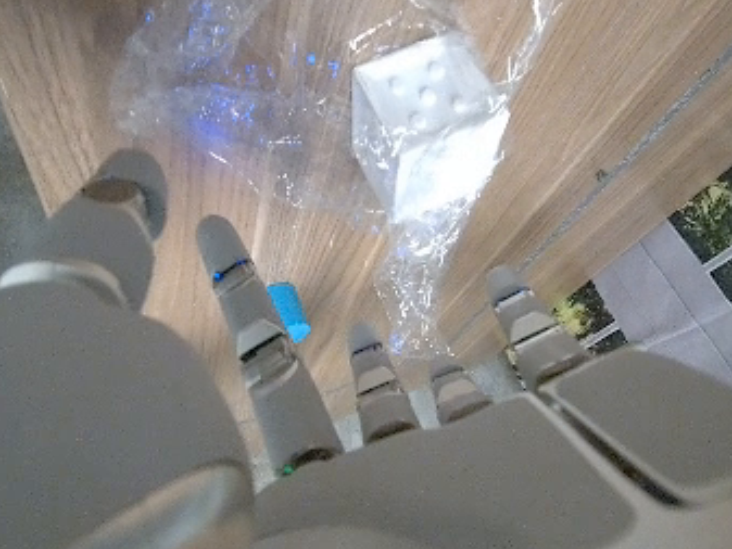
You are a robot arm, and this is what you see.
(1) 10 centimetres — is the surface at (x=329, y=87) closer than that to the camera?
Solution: no
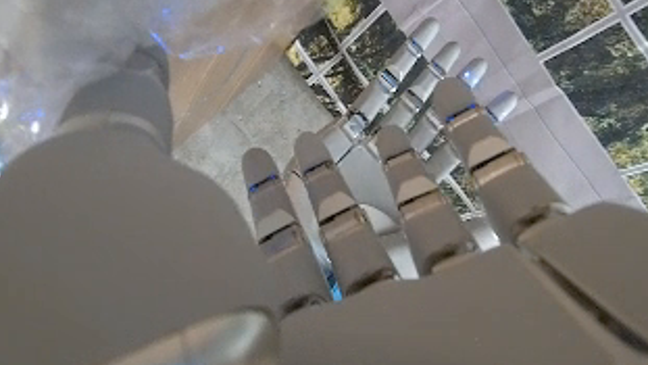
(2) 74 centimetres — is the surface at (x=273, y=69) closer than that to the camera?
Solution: no
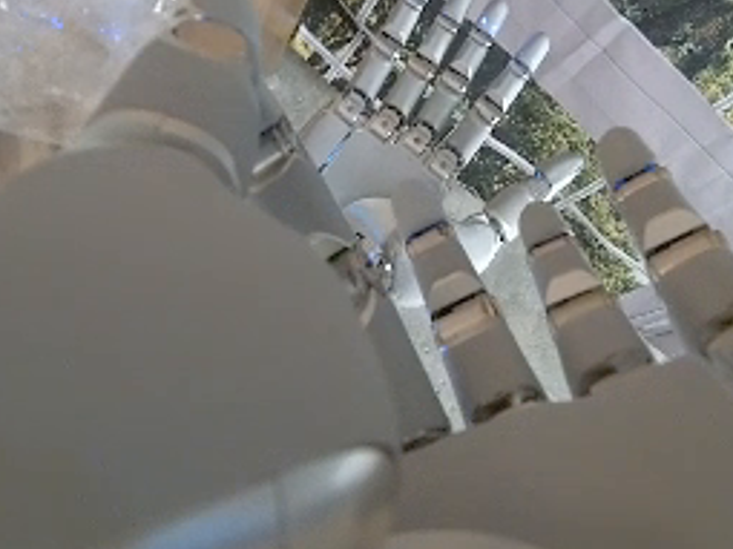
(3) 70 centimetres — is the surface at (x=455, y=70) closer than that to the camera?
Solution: yes
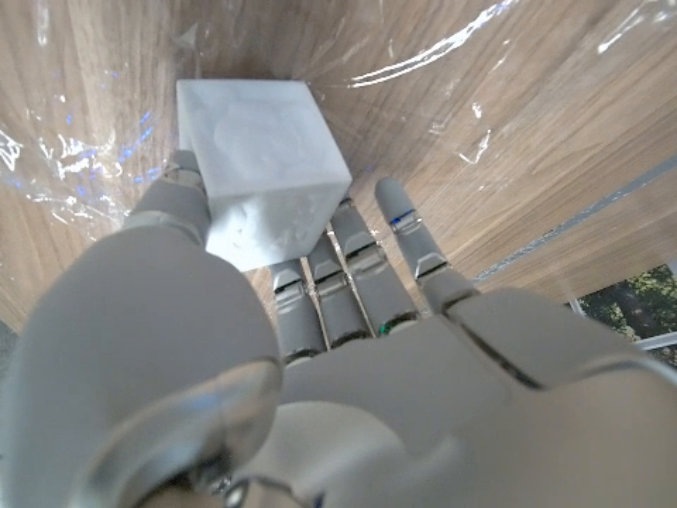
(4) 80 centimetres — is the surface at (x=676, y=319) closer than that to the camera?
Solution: yes
